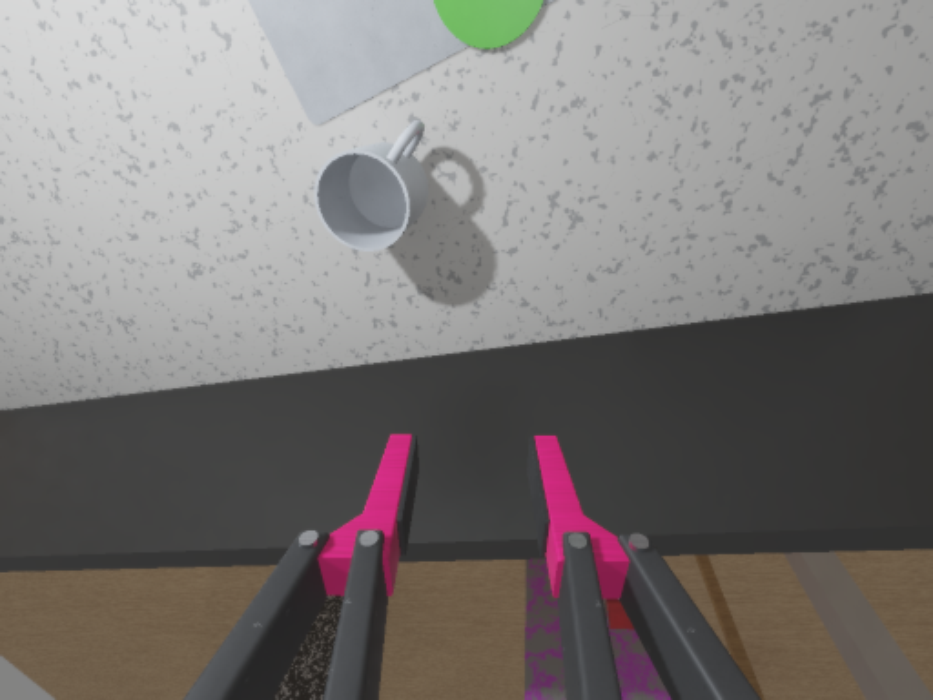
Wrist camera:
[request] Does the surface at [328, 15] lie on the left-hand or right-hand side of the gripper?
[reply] Left.
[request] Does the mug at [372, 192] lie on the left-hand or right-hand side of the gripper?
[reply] Left.
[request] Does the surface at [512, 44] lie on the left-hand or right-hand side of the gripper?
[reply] Right.
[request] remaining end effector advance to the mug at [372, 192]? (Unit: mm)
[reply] 366 millimeters.
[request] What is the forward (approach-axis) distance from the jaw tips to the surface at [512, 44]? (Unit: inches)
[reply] 13.9 inches.
